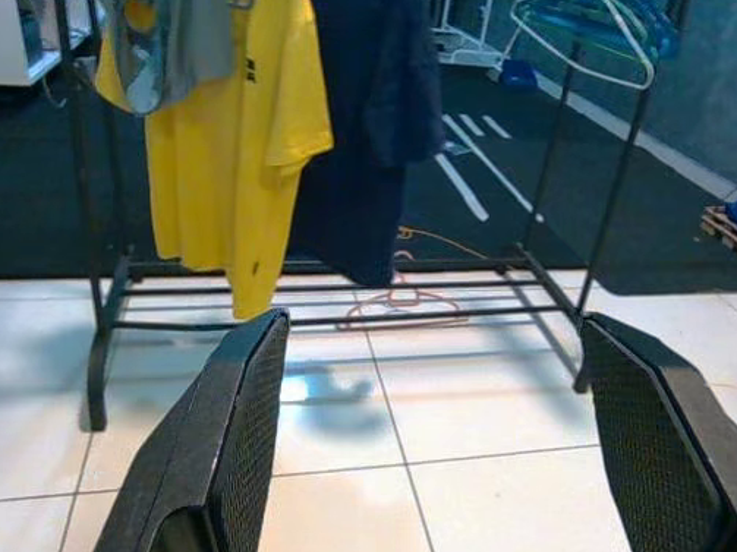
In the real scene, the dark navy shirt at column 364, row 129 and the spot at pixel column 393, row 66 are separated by 4.0 in, point to point.
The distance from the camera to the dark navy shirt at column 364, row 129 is 33.0 in.
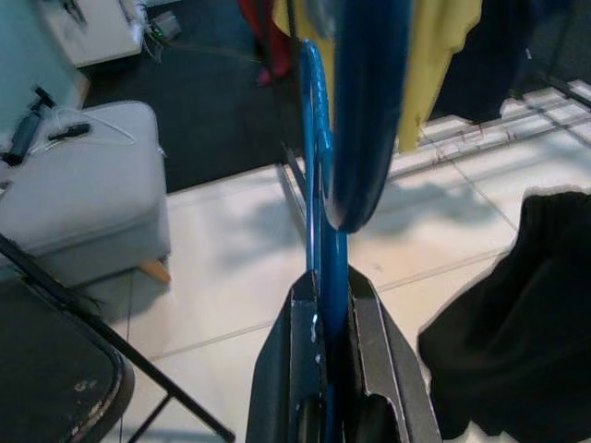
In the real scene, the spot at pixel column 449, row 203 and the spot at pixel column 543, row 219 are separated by 32.1 in, point to point.
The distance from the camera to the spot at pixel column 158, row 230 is 33.5 in.
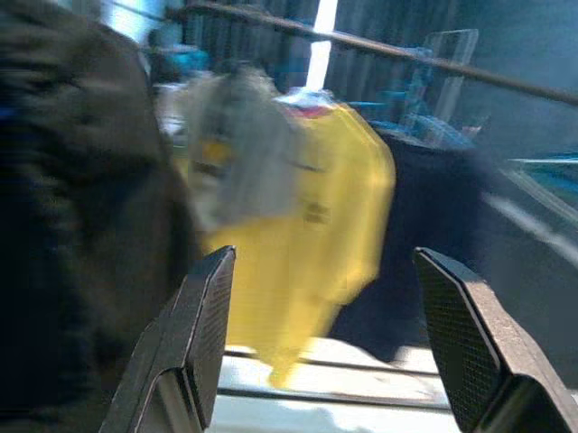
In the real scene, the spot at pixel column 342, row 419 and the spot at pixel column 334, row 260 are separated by 22.3 in, point to point.
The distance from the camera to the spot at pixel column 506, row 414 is 2.7 in.
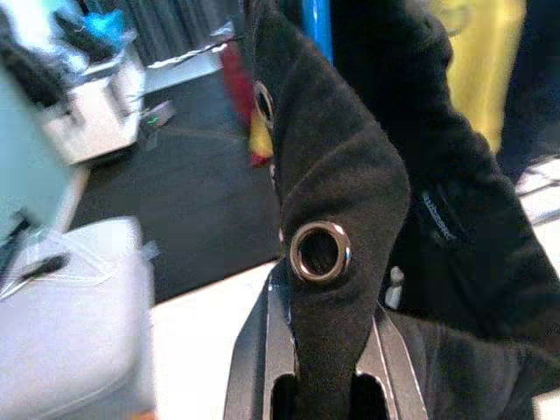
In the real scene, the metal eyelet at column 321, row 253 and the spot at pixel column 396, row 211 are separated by 0.7 in, point to point.
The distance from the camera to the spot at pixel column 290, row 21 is 3.3 in.
